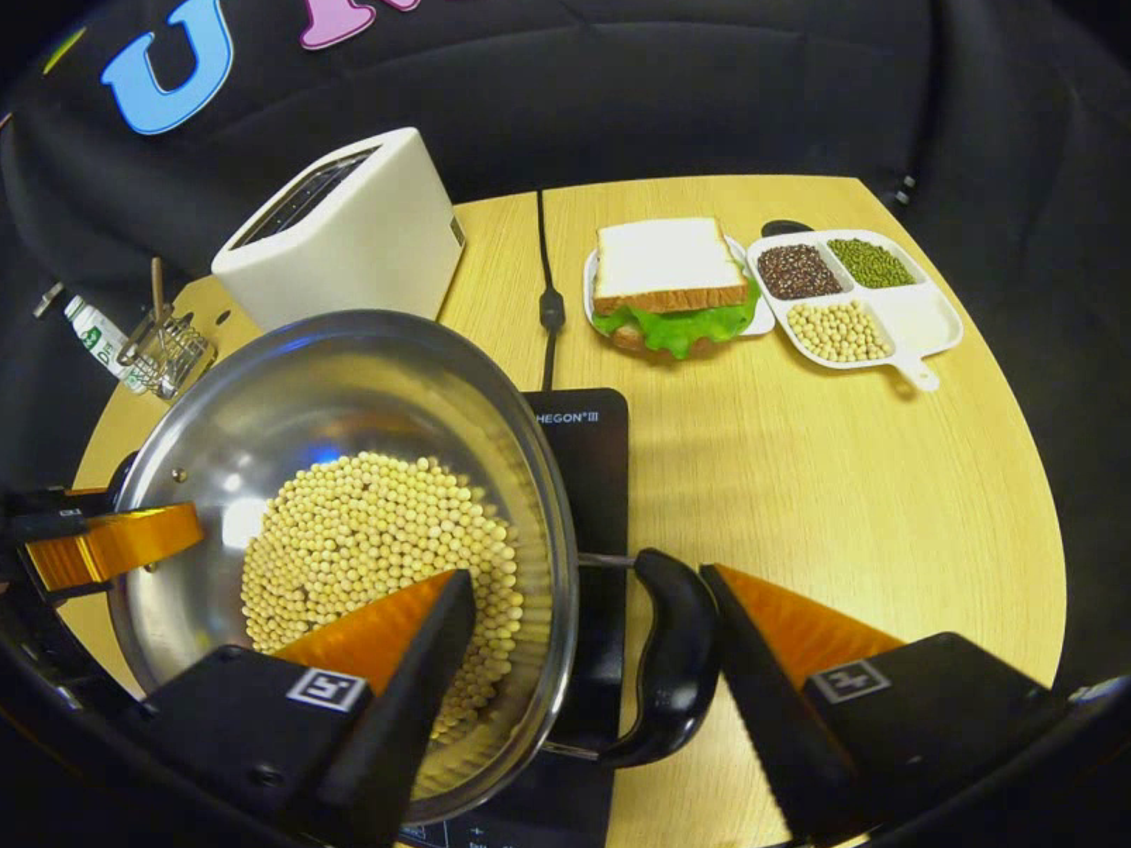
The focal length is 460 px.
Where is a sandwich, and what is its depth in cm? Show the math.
Location: (675, 295)
Edge pixels: (593, 288), (757, 288)
Span in pixels = 757 - 593 = 164 px
Real span ~ 10.9 cm
Depth = focal length * real span / span in pixels = 460 * 10.9 / 164 = 30.6 cm
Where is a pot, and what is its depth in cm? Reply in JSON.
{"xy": [357, 382], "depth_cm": 21.6}
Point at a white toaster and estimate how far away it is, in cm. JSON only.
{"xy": [350, 245], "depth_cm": 26.0}
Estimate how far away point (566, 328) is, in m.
0.351
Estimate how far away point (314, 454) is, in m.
0.229
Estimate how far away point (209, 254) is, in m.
0.633
